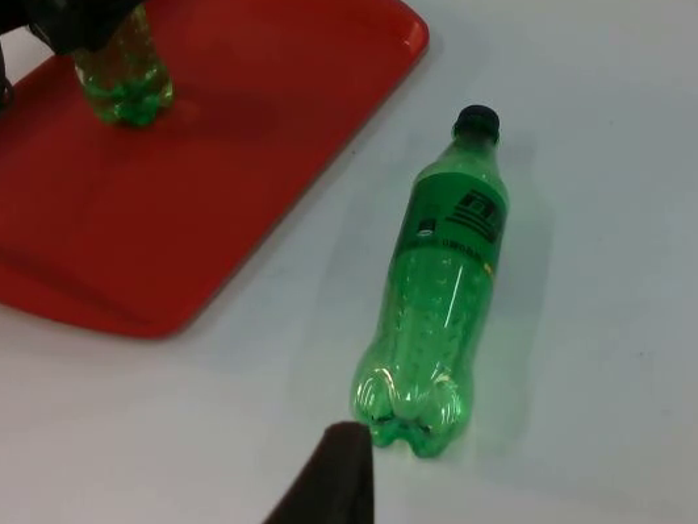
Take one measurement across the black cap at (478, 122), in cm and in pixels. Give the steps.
Real size ≈ 2.8 cm
Opposite edges: (458, 118), (499, 126)
Apparent size = √((499 - 458)² + (126 - 118)²) = 42 px
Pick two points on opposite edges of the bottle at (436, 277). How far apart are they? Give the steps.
Real size ≈ 5.8 cm
Opposite edges: (390, 266), (491, 291)
Apparent size = √((491 - 390)² + (291 - 266)²) = 104 px
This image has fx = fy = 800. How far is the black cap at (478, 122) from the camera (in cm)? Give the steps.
Depth = focal length · real size / apparent size = 800 · 2.8 / 42 = 53.3 cm
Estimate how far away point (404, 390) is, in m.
0.40
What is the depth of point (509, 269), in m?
0.50
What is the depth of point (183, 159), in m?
0.57
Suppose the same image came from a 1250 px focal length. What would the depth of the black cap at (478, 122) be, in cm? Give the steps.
Depth = focal length · real size / apparent size = 1250 · 2.8 / 42 = 83.3 cm
